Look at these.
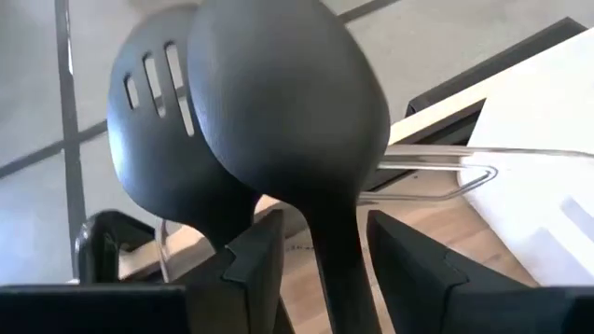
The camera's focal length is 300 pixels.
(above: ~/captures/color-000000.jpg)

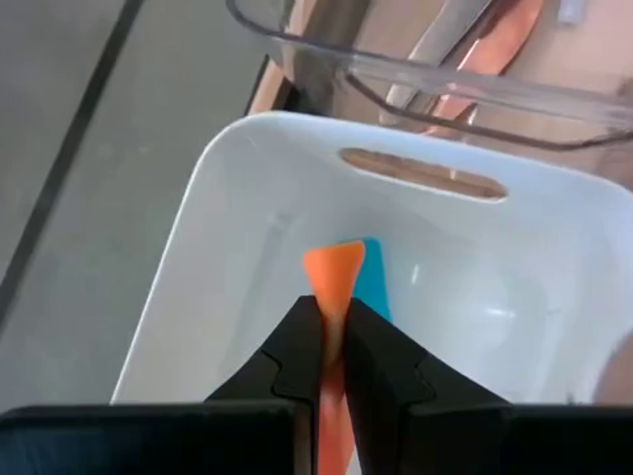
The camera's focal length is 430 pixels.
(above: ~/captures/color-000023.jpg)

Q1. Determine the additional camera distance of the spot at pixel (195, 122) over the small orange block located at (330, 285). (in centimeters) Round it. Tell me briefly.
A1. 117 centimeters farther.

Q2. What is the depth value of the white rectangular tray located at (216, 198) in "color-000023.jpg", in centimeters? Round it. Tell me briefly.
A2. Looks like 15 centimeters.

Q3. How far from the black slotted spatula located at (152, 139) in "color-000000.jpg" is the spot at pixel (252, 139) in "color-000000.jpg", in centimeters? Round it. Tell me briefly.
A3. The distance is about 4 centimeters.

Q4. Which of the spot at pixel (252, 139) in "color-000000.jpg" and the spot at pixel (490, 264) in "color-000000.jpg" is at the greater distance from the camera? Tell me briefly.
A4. the spot at pixel (490, 264) in "color-000000.jpg"

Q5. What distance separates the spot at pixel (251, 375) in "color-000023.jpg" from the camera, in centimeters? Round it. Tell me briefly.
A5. The camera is 7 centimeters from the spot at pixel (251, 375) in "color-000023.jpg".

